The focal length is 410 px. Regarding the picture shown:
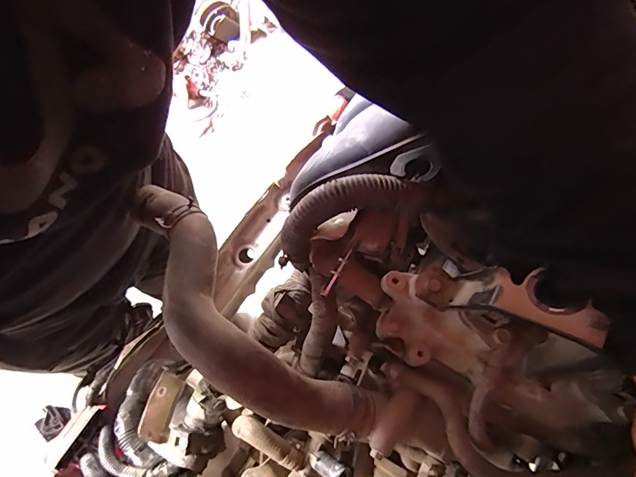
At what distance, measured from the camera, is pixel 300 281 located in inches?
17.22

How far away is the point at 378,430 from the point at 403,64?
288mm

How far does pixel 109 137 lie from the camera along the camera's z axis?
246mm

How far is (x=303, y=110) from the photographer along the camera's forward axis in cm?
172.2

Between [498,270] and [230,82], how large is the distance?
172.2 cm

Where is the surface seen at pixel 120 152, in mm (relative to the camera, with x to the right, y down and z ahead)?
(-123, -54, 257)

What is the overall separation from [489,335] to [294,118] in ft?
5.16

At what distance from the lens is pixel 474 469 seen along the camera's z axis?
0.30 meters

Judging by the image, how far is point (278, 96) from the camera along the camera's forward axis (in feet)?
5.71

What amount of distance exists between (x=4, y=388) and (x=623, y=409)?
1630 millimetres

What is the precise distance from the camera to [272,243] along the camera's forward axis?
33.97 inches

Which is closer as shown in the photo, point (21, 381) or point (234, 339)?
point (234, 339)

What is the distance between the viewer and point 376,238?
1.078ft

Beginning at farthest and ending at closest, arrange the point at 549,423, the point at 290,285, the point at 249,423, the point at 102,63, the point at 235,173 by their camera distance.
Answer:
the point at 235,173 → the point at 290,285 → the point at 249,423 → the point at 549,423 → the point at 102,63

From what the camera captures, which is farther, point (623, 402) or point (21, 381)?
point (21, 381)

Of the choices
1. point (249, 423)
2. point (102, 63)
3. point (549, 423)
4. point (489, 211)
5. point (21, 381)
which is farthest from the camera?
point (21, 381)

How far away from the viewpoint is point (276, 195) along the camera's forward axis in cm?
88.7

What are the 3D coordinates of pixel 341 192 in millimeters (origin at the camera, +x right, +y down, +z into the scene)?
(16, -31, 283)

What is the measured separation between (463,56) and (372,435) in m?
0.30

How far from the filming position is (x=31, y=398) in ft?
4.34

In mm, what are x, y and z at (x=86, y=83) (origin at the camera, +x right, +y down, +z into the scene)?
(-121, -81, 215)

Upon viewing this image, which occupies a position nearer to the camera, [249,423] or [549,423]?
[549,423]
